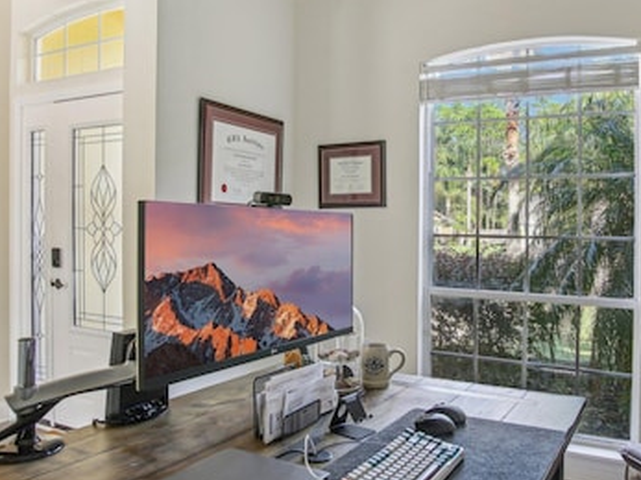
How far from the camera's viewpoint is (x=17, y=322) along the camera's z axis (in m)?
3.66

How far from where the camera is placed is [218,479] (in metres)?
1.13

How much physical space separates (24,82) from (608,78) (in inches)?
136

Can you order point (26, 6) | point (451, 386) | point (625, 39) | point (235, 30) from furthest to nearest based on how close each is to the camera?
point (26, 6)
point (235, 30)
point (625, 39)
point (451, 386)

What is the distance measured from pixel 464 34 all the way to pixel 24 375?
251 cm

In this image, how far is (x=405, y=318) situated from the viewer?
3.01m

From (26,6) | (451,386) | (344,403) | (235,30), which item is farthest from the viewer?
(26,6)

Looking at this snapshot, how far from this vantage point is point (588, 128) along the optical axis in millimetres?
2578

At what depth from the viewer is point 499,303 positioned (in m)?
2.84

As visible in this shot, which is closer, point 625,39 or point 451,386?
point 451,386

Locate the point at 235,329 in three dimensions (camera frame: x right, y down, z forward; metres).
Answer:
(-0.21, 0.22, 1.38)

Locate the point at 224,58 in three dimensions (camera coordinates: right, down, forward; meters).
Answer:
(-0.48, -0.94, 2.82)

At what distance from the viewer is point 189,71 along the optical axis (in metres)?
2.58

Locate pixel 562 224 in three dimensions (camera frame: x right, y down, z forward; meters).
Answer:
(1.23, -0.08, 2.64)

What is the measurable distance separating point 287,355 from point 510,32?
2.02 metres

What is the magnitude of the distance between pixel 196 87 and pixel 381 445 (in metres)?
1.95

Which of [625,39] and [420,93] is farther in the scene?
[420,93]

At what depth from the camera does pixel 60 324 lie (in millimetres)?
3430

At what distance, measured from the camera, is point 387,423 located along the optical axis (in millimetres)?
1515

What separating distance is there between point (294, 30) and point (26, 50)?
5.72ft

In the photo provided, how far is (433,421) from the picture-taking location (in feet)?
4.60

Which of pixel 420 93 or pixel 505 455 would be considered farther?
pixel 420 93

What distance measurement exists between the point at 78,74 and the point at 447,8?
2.16 metres
